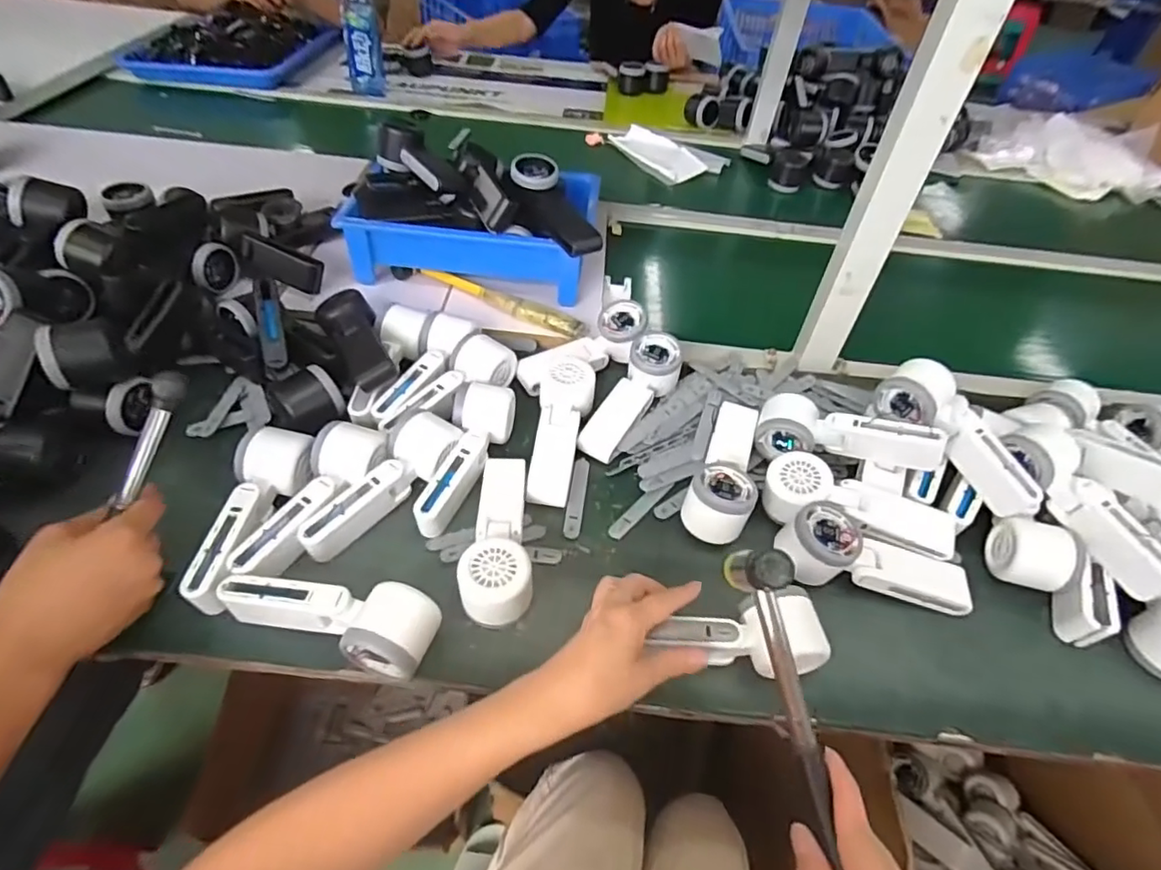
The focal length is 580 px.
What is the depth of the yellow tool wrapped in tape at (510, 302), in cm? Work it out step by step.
Edges: (419, 269), (585, 333)
Real span ≈ 22.0 cm
Span in the image = sqrt((585 - 419)^2 + (333 - 269)^2) = 178 px
Depth = focal length * real span / span in the image = 580 * 22.0 / 178 = 71.7 cm
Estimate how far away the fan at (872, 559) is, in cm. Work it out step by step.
Edges: (774, 537), (967, 578)
Real span ≈ 17.2 cm
Span in the image = sqrt((967 - 774)^2 + (578 - 537)^2) = 197 px
Depth = focal length * real span / span in the image = 580 * 17.2 / 197 = 50.6 cm
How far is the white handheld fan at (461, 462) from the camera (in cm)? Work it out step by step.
Edges: (494, 386), (433, 538)
Real span ≈ 15.5 cm
Span in the image = sqrt((494 - 433)^2 + (538 - 386)^2) = 164 px
Depth = focal length * real span / span in the image = 580 * 15.5 / 164 = 54.8 cm
